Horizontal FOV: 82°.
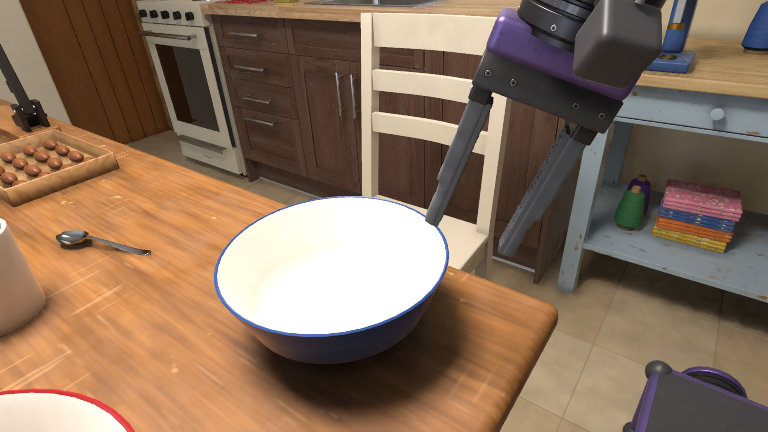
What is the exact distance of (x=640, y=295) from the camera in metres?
1.559

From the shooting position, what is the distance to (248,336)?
1.360ft

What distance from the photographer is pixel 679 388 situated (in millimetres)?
595

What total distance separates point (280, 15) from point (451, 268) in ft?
5.200

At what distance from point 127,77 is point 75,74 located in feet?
1.015

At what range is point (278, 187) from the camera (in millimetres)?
2416

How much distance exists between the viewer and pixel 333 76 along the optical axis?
177.3 cm

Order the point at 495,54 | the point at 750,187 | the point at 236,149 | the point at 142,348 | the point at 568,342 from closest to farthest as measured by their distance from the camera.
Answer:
the point at 495,54, the point at 142,348, the point at 568,342, the point at 750,187, the point at 236,149

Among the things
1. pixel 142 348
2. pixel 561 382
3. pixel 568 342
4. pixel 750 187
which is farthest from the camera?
pixel 750 187

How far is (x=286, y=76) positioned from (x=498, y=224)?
3.611 ft

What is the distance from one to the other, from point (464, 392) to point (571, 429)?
98.7cm

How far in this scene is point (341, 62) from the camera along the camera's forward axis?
171.7cm

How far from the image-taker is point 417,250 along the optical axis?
43.5 centimetres

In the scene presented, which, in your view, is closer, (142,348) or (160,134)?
(142,348)

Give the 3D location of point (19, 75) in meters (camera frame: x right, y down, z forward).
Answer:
(-1.664, -0.642, 2.031)

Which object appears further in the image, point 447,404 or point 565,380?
point 565,380

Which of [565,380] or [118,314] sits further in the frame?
[565,380]

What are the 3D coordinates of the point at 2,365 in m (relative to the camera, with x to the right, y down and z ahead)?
(-0.342, 0.134, 0.398)

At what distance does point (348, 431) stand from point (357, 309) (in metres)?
0.125

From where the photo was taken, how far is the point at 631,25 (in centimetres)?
16.4

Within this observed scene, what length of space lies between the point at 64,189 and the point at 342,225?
0.520 m

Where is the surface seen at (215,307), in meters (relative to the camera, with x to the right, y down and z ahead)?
(-0.171, 0.093, 0.451)

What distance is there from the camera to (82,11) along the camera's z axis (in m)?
2.686
